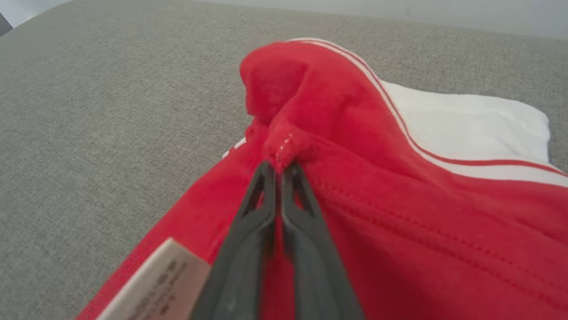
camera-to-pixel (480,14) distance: 11.9 inches.
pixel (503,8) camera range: 11.4 inches.
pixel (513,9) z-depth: 11.3 inches.
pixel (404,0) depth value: 12.7 inches.
